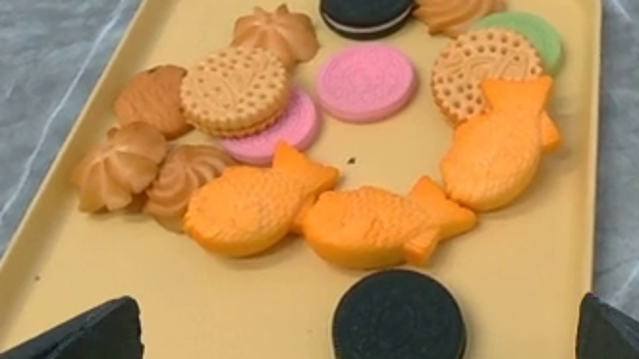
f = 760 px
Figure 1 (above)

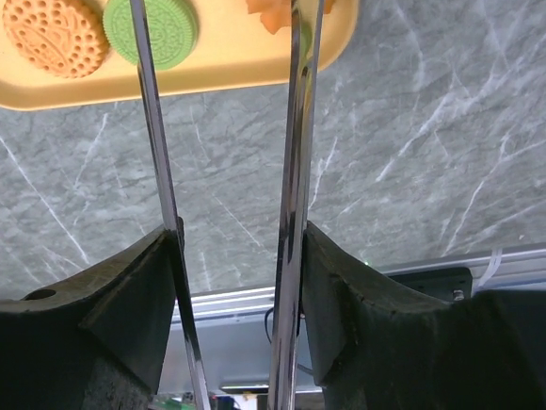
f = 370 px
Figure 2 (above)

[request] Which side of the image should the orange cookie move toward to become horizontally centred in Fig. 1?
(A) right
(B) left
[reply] B
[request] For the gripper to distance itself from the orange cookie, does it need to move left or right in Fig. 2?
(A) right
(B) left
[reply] A
